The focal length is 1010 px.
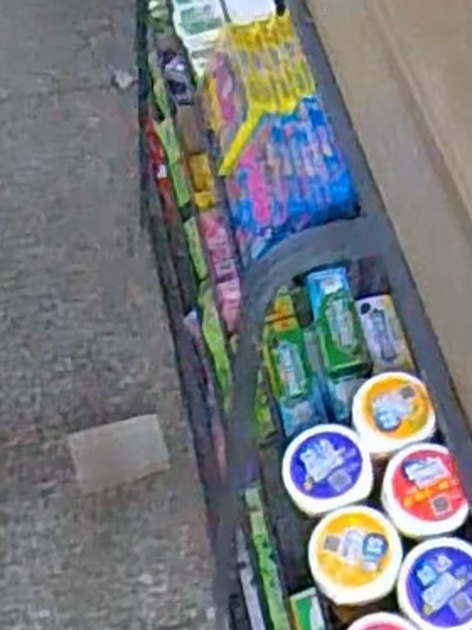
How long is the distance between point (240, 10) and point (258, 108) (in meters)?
0.122

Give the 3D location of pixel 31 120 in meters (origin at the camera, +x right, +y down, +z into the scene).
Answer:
(-0.359, -0.347, 1.821)

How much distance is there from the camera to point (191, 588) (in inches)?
52.22

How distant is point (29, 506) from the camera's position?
4.628 ft

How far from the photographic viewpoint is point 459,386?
2.045ft

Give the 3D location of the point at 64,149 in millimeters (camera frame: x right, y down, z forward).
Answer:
(-294, -290, 1781)

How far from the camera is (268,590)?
2.943 ft

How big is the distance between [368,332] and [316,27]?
26.3 centimetres

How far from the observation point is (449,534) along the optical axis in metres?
0.596

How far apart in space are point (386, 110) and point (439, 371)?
0.187 m

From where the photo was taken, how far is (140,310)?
60.82 inches

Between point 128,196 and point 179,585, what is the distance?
65.9cm

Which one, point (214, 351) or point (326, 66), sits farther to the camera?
point (214, 351)

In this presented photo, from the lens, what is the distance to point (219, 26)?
861 mm

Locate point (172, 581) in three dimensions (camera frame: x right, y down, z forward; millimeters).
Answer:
(-77, 340, 1336)

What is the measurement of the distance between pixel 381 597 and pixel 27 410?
3.194ft

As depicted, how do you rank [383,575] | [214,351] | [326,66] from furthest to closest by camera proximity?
[214,351] > [326,66] > [383,575]

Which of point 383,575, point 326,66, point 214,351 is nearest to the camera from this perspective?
point 383,575

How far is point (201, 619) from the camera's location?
1.305 meters

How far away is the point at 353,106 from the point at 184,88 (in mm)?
381

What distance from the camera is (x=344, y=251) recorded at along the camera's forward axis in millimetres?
693
